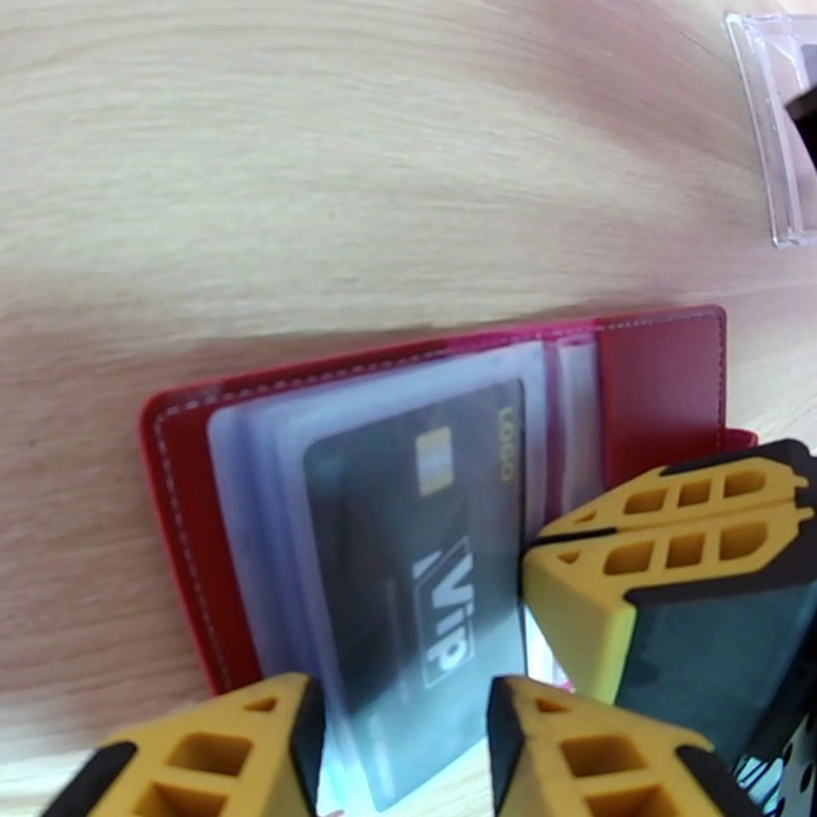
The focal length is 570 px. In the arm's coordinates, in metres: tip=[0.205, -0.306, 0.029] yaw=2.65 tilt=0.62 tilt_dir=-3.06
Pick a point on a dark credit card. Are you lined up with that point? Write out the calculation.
Dark credit card: pixel (415, 492)
Going straight down, the gripper lands at: (380, 670)
Error right in the image ≈ 0.008 m
Error up in the image ≈ 0.034 m
Image right, in the arm's axes = (cos(yaw), sin(yaw)) = (cos(2.65), sin(2.65)) = (-0.882, 0.472)
Image up, in the arm's axes = (-sin(yaw), cos(yaw)) = (-0.472, -0.882)
Move = error right * image right + error up * image up = 0.008 * (-0.882, 0.472) + 0.034 * (-0.472, -0.882) = (-0.023, -0.026) m
New position = tip + move = (0.205, -0.306) + (-0.023, -0.026) = (0.182, -0.332) m
Length of the move = sqrt((-0.023)^2 + (-0.026)^2) = 0.035 m
Lined up (within 0.02 m)? 0.035 >= 0.02, so no
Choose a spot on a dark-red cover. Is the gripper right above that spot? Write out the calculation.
Dark-red cover: pixel (661, 362)
Going straight down, the gripper lands at: (380, 670)
Error right in the image ≈ 0.090 m
Error up in the image ≈ 0.056 m
Image right, in the arm's axes = (cos(yaw), sin(yaw)) = (cos(2.65), sin(2.65)) = (-0.882, 0.472)
Image up, in the arm's axes = (-sin(yaw), cos(yaw)) = (-0.472, -0.882)
Move = error right * image right + error up * image up = 0.090 * (-0.882, 0.472) + 0.056 * (-0.472, -0.882) = (-0.106, -0.007) m
New position = tip + move = (0.205, -0.306) + (-0.106, -0.007) = (0.099, -0.313) m
Length of the move = sqrt((-0.106)^2 + (-0.007)^2) = 0.106 m
Lined up (within 0.02 m)? 0.106 >= 0.02, so no
